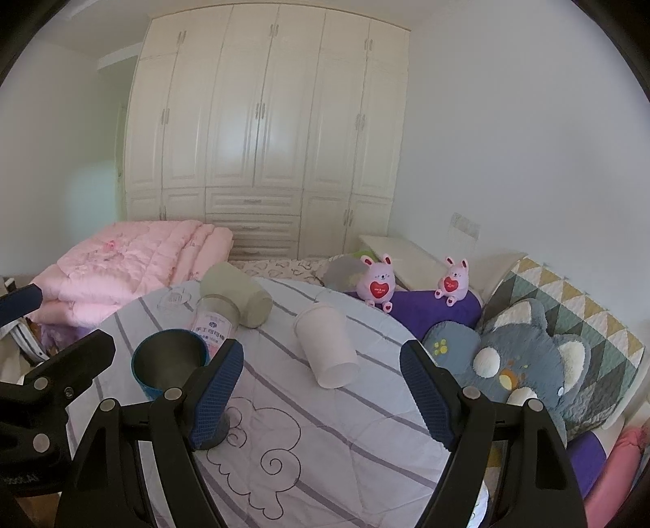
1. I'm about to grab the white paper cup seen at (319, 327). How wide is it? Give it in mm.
56 mm
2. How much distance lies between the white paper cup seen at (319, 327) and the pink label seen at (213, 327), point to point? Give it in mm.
124 mm
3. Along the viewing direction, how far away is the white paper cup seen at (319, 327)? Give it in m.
0.295 m
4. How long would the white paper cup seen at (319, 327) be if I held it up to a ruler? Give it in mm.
104 mm
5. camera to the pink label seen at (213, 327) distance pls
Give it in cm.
26.4 cm
